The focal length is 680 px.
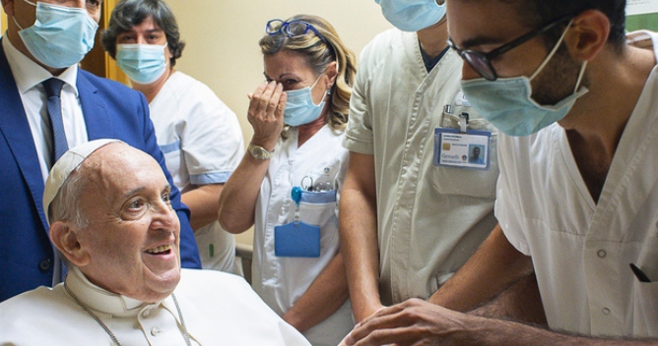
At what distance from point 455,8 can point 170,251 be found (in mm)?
881

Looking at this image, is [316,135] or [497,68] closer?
[497,68]

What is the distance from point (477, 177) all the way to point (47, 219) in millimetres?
1068

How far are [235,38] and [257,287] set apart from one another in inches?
65.4

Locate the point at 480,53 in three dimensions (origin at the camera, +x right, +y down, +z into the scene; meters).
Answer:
(0.27, -0.21, 1.19)

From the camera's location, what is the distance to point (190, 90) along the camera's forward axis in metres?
2.98

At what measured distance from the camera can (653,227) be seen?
1.15m

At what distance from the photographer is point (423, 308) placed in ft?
4.03

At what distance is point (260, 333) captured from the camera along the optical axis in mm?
1767

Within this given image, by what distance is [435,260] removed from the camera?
1.72 metres

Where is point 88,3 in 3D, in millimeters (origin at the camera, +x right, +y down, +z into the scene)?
(-703, -498, 2070)

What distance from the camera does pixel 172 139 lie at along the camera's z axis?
290 cm

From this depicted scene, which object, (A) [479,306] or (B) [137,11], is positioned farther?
(B) [137,11]

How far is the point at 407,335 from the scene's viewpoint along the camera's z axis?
122cm

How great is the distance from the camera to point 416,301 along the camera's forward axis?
1254 millimetres

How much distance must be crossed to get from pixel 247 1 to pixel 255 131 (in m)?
1.35

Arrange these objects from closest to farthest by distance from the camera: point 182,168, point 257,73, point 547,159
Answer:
point 547,159
point 182,168
point 257,73

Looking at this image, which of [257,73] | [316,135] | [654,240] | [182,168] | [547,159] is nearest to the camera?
[654,240]

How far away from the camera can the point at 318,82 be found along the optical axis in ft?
8.00

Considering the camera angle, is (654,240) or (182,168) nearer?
(654,240)

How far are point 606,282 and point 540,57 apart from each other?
1.46 ft

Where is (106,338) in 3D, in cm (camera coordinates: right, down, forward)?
(-50, 38, 158)

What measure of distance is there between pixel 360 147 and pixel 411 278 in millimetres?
442
